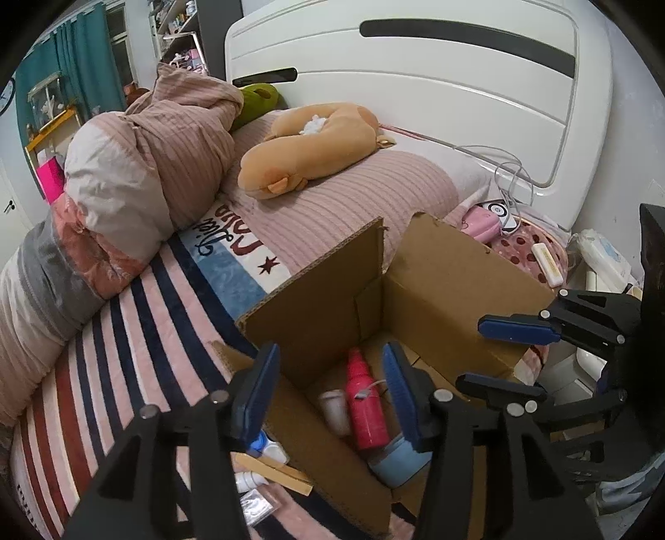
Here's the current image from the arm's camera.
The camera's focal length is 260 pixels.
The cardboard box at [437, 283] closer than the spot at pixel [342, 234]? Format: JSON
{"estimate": true}
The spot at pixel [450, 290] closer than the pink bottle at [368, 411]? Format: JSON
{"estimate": true}
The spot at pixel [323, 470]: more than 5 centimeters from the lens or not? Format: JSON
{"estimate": true}
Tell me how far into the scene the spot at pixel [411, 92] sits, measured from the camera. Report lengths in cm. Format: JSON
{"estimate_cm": 46.6}
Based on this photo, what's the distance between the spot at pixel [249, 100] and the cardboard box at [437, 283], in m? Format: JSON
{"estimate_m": 0.727}
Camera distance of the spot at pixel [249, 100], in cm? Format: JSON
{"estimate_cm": 58.0}
